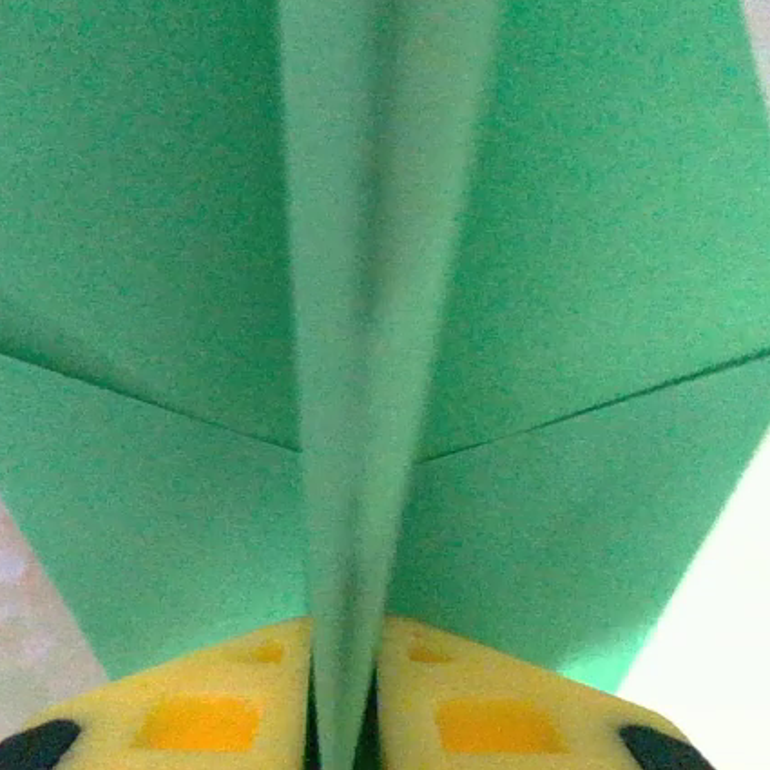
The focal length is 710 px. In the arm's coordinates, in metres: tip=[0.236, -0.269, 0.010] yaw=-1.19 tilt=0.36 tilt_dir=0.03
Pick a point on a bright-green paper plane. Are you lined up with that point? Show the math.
Bright-green paper plane: at (357, 278)
Spot straight below the gripper: (347, 607)
Gap right in the picture ~ 0.000 m
Gap up in the picture ~ 0.043 m
Picture right, in the arm's axes = (cos(yaw), sin(yaw)) = (cos(-1.19), sin(-1.19)) = (0.372, -0.928)
Picture up, in the arm's axes = (-sin(yaw), cos(yaw)) = (0.928, 0.372)
Move = gap right * picture right + gap up * picture up = 0.000 * (0.372, -0.928) + 0.043 * (0.928, 0.372) = (0.040, 0.016) m
Target = tip + move = (0.236, -0.269) + (0.040, 0.016) = (0.276, -0.253) m
Distance to move = sqrt(0.040**2 + 0.016**2) = 0.043 m
Lined up (within 0.02 m)? 0.043 >= 0.02, so no
